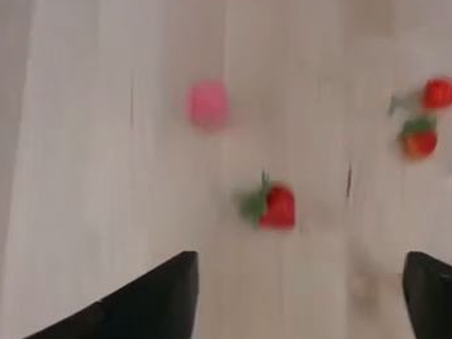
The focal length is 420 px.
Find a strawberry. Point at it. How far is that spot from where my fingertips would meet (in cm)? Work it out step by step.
Where the fingertips would meet: at (293, 273), depth ≈ 11.0 cm
Strawberry: at (267, 204), depth ≈ 28.5 cm
Ahead = object depth - fingertip depth = 28.5 - 11.0 = 17.5 cm
Right of the fingertips ≈ -0.2 cm
Down from the fingertips ≈ -1.7 cm
Distance = √(ahead² + right² + down²) = √(17.5² + (-0.2)² + (-1.7)²) = 17.6 cm
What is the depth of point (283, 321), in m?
0.29
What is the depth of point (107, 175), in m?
0.29
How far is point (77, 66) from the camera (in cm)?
29.8
